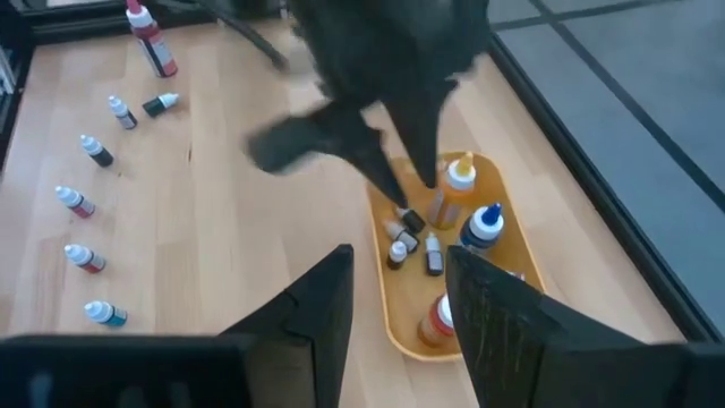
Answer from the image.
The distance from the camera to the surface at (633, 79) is 1913mm.
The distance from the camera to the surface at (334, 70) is 219mm.
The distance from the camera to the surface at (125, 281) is 395mm.
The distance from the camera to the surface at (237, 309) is 383mm.
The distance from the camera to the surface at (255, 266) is 407mm.
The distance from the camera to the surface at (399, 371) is 356mm.
